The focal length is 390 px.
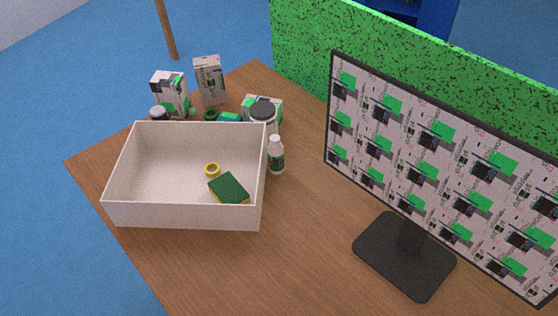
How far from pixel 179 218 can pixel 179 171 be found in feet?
0.697

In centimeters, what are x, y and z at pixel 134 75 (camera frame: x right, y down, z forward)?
(-96.8, -55.3, 261.4)

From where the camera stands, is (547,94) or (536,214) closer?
(536,214)

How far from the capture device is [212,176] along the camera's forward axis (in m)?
1.173

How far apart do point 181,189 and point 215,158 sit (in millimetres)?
147

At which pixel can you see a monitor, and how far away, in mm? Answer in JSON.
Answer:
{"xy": [441, 187], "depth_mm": 749}

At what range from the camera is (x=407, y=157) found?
773mm

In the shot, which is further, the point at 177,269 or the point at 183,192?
the point at 183,192

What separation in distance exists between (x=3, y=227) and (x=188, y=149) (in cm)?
122.8

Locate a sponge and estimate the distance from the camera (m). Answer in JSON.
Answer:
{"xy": [228, 189], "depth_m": 1.102}

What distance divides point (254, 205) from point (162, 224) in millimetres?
280

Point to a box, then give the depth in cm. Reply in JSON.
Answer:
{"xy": [172, 93], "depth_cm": 128.0}

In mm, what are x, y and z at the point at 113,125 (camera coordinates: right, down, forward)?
(-973, -192, 2294)

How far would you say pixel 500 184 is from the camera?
646 mm

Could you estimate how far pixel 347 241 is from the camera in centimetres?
101.9

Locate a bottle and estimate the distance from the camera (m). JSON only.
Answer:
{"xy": [276, 155], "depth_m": 1.112}

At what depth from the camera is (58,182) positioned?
2.023 m

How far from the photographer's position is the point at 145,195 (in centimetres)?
114.5

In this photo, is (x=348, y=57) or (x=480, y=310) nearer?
(x=348, y=57)

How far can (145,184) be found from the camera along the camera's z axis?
1173 mm

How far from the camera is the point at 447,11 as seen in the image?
1.729 meters
